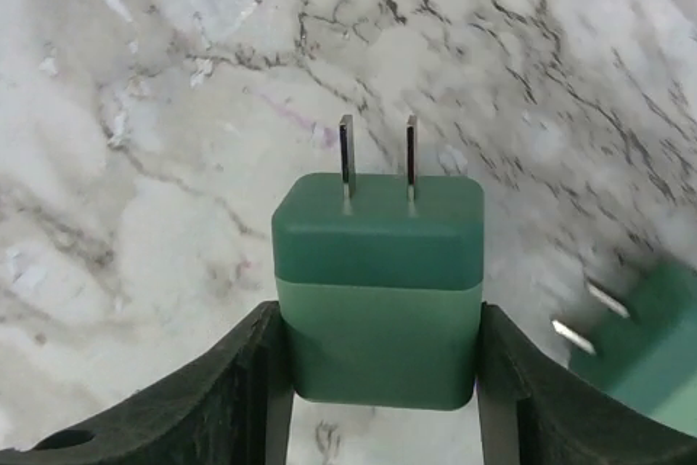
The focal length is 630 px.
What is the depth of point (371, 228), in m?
0.12
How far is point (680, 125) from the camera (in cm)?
14.8
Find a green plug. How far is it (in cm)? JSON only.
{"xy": [375, 233], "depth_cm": 11.9}
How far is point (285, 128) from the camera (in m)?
0.16
